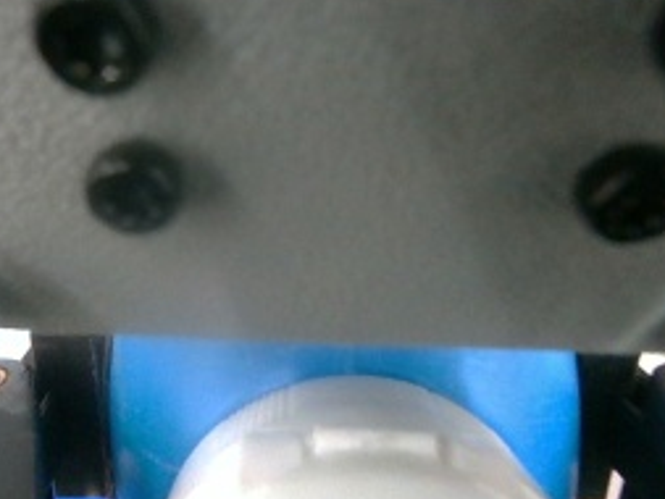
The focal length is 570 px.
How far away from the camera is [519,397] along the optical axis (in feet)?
0.242

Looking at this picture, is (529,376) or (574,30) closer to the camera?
(574,30)

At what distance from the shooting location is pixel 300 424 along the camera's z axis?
2.41 inches

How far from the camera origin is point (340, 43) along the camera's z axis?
49 mm

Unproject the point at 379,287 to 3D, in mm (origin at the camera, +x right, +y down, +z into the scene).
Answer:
(4, 3, 54)

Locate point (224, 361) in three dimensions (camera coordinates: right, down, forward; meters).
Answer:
(-0.013, 0.013, 0.067)

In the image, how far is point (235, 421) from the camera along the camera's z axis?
65 mm

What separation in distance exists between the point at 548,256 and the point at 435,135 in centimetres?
1.6

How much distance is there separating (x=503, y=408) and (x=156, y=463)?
0.043 meters

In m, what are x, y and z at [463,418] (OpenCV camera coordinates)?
(0.014, 0.019, 0.067)

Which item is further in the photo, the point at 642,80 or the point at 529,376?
the point at 529,376

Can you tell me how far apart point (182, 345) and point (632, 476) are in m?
0.059

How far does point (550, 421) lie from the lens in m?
0.077

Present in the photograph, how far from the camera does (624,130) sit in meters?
0.045

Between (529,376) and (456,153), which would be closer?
(456,153)

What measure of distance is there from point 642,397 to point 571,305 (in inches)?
1.22

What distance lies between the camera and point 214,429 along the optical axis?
0.066 metres

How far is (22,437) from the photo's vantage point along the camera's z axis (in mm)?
60

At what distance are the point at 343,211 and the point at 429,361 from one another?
0.095 ft

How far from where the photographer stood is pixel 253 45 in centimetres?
4.5

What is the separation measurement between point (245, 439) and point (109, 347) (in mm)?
25
